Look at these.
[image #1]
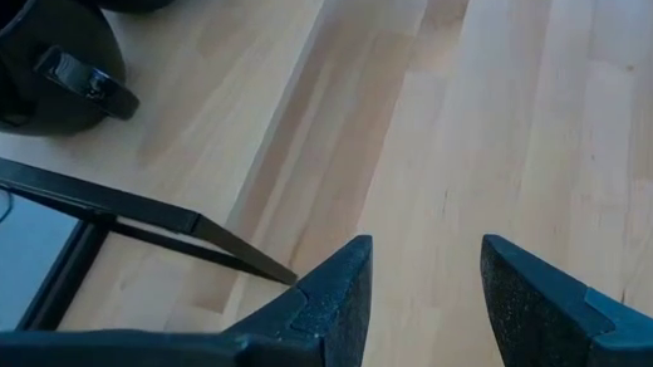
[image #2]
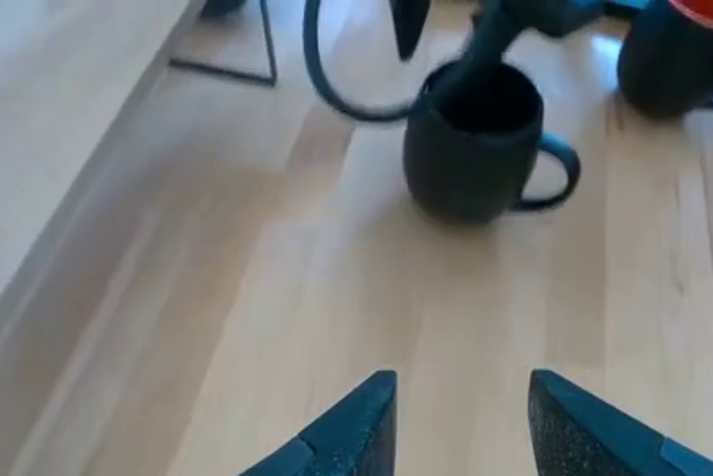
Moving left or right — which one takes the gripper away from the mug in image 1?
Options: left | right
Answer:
right
